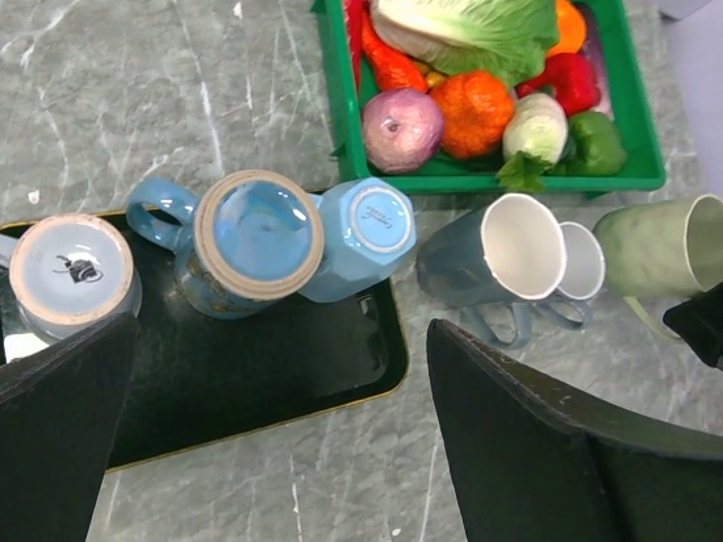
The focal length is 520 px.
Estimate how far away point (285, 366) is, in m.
0.42
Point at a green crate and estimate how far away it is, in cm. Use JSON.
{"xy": [639, 138], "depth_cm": 55.8}
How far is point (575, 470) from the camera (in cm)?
6.8
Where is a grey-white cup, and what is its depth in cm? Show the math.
Location: (70, 266)
Edges: (12, 290), (129, 251)
Apparent size = √((129 − 12)² + (290 − 251)²) = 123 px
Physical size ≈ 6.6 cm
Distance from the camera = focal length × physical size / apparent size = 520 × 6.6 / 123 = 27.9 cm
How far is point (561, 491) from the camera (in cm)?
7.2
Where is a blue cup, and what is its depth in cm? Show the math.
Location: (500, 253)
Edges: (461, 310), (546, 207)
Apparent size = √((546 − 461)² + (310 − 207)²) = 134 px
Physical size ≈ 11.0 cm
Distance from the camera = focal length × physical size / apparent size = 520 × 11.0 / 134 = 42.7 cm
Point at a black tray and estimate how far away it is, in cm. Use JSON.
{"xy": [213, 380], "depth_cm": 40.3}
